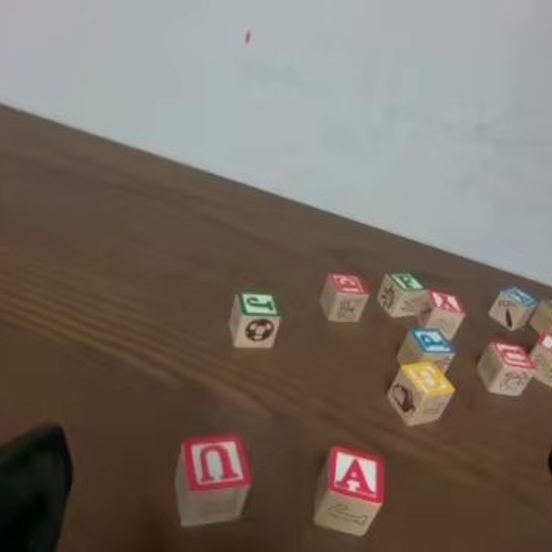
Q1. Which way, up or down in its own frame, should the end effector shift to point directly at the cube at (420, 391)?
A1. down

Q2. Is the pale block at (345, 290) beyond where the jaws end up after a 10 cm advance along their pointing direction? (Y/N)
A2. Y

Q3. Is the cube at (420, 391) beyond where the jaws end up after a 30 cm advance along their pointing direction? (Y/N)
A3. N

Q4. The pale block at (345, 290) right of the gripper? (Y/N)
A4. Y

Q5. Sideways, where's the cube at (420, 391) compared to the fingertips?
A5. right: 7.7 cm

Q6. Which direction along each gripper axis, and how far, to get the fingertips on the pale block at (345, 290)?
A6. right: 3.3 cm, down: 12.2 cm, forward: 29.9 cm

